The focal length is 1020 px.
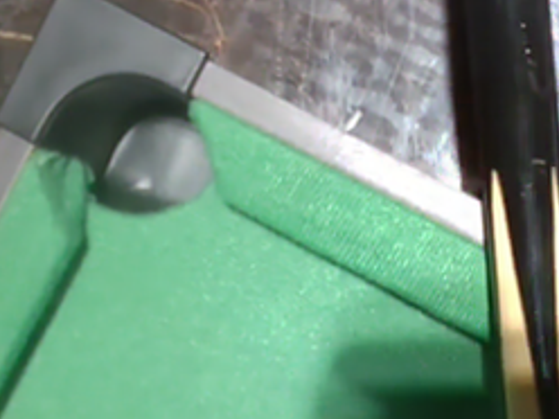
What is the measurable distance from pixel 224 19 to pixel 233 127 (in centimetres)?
8.5

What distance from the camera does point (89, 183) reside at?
0.270 meters

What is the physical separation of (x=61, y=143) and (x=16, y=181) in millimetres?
16

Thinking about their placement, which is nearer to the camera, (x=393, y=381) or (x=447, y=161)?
(x=393, y=381)

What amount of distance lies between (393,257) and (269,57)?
103 mm

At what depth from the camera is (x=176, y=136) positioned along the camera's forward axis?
0.295 m

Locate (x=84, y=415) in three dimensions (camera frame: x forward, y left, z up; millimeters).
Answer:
(262, 49, -52)

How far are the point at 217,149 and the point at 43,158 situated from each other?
0.138 feet

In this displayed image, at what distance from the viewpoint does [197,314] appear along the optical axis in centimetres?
25.8

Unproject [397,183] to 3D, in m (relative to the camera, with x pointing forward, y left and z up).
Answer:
(0.236, -0.027, 0.006)

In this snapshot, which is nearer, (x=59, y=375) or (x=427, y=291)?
(x=427, y=291)

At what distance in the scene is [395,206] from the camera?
0.234 m

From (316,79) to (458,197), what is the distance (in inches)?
3.57

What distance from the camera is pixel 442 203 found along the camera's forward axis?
23.4 cm

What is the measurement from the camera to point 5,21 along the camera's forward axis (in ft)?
1.079

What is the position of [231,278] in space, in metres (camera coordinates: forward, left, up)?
(0.257, 0.012, -0.017)

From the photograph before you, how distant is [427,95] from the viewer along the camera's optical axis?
30.7cm

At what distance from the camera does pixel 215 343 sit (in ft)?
0.844

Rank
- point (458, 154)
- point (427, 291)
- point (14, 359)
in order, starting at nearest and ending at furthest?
point (427, 291)
point (14, 359)
point (458, 154)

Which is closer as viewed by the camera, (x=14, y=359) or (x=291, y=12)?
(x=14, y=359)

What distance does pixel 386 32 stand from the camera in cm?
31.0

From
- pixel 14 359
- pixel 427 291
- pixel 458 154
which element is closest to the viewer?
pixel 427 291
